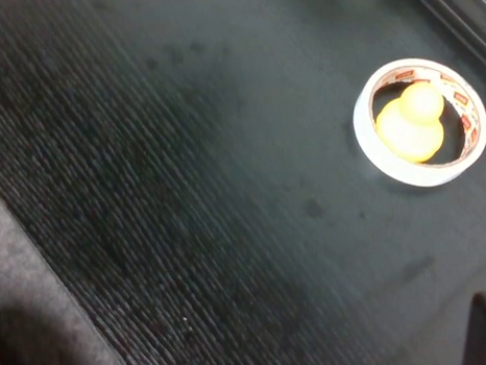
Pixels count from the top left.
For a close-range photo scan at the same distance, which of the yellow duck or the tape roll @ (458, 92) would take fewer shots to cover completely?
the yellow duck
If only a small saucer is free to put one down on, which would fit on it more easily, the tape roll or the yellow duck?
the yellow duck
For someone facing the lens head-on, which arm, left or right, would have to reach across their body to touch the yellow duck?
right
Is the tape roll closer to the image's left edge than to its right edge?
no
